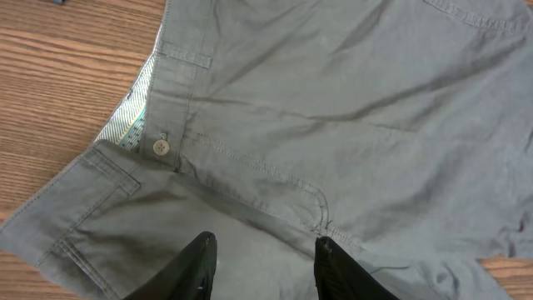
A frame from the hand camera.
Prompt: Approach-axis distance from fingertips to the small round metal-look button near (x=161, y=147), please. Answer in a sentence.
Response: In the pointing direction, the distance still to close between the jaws and the small round metal-look button near (x=161, y=147) is 17.0 cm.

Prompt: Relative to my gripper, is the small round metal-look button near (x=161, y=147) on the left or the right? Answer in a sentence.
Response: Relative to my fingers, the small round metal-look button near (x=161, y=147) is on my left.

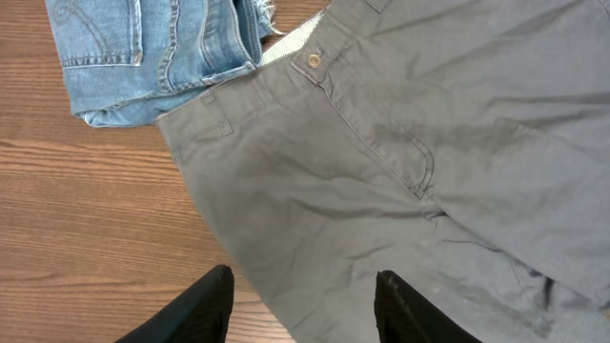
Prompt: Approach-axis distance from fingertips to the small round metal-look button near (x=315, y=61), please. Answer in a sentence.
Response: In the pointing direction, the distance still to close between the jaws and the small round metal-look button near (x=315, y=61) is 30.1 cm.

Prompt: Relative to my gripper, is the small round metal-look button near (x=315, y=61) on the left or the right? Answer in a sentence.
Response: Relative to my fingers, the small round metal-look button near (x=315, y=61) is on my right.

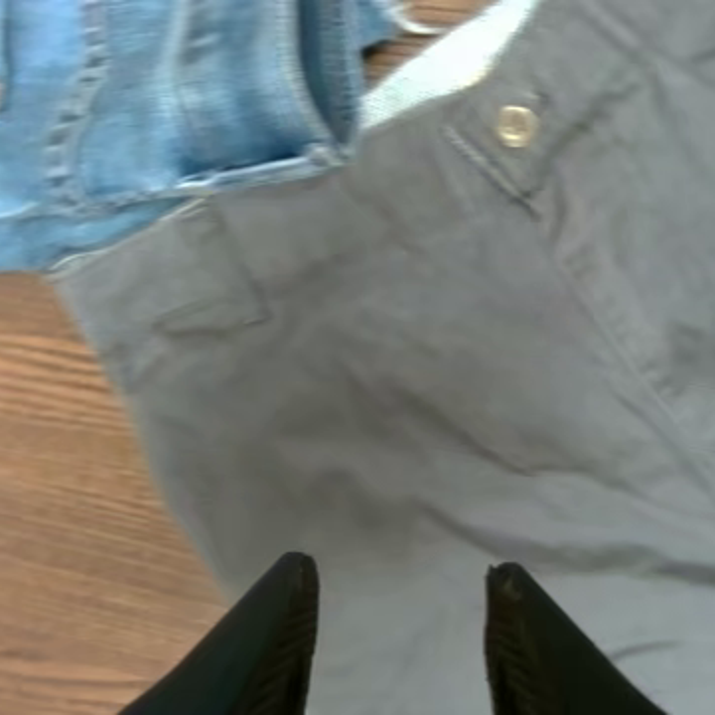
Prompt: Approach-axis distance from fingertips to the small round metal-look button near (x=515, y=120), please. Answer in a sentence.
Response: In the pointing direction, the distance still to close between the jaws and the small round metal-look button near (x=515, y=120) is 19.6 cm.

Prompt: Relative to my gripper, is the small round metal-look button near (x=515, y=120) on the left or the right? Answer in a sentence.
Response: Relative to my fingers, the small round metal-look button near (x=515, y=120) is on my right.

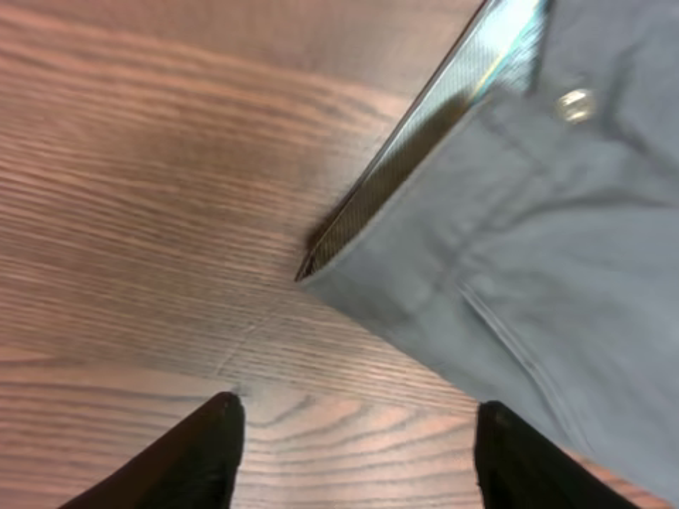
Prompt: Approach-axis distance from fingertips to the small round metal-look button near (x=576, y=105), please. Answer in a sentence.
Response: In the pointing direction, the distance still to close between the jaws and the small round metal-look button near (x=576, y=105) is 17.0 cm.

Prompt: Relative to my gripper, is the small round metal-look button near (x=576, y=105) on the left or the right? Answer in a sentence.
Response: Relative to my fingers, the small round metal-look button near (x=576, y=105) is on my right.

